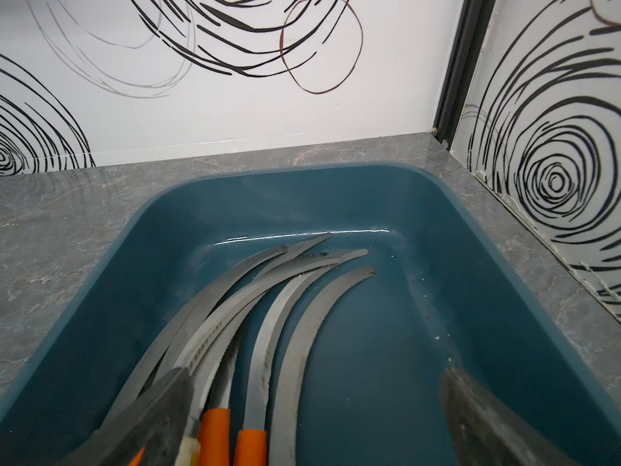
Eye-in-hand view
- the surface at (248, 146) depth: 18 inches
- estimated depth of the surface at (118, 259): 7 inches
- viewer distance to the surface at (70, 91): 16 inches
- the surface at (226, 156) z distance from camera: 17 inches
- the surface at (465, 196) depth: 12 inches
